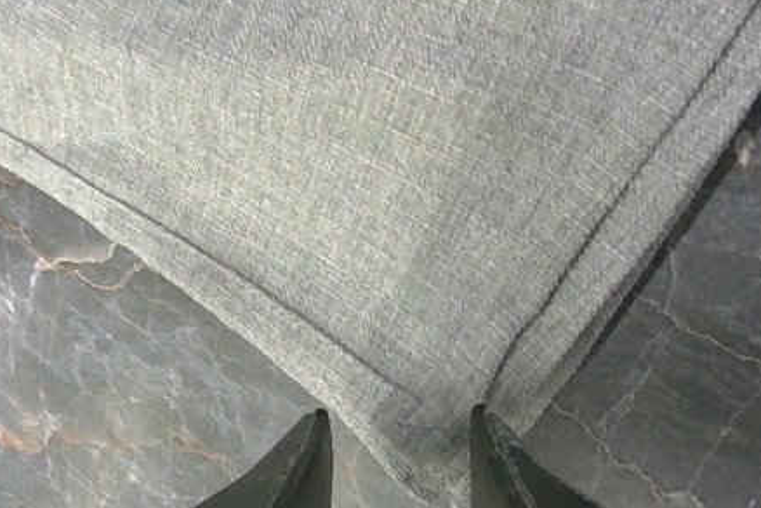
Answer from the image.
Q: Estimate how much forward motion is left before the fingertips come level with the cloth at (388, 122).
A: 5.1cm
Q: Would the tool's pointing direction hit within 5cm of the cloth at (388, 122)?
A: Yes
